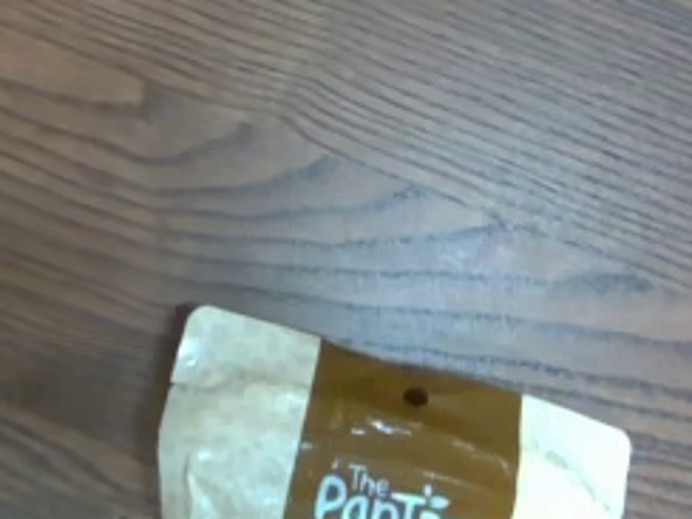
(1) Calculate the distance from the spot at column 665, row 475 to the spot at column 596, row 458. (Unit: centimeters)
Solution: 3.5
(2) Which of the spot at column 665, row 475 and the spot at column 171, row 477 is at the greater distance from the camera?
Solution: spot at column 665, row 475
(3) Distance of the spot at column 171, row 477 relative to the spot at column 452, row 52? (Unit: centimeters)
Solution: 17.3
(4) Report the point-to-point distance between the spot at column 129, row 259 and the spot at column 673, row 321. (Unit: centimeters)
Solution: 18.8
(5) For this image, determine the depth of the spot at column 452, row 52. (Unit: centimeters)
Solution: 33.2
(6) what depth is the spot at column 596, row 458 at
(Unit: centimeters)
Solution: 32.1
